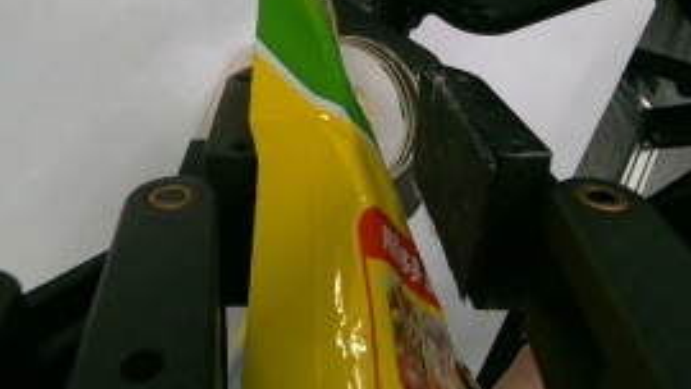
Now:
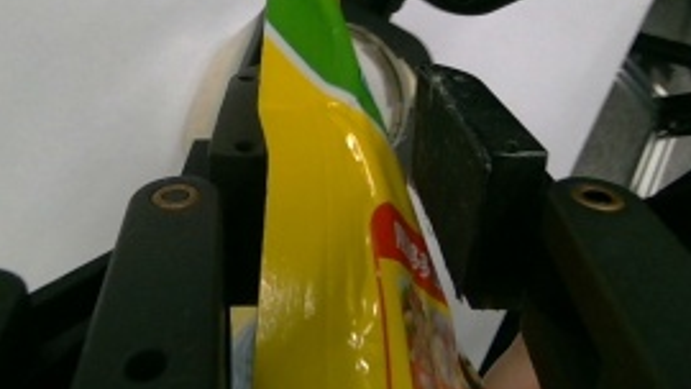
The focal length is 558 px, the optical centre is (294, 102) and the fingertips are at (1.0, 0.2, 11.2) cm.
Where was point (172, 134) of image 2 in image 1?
[183, 138]
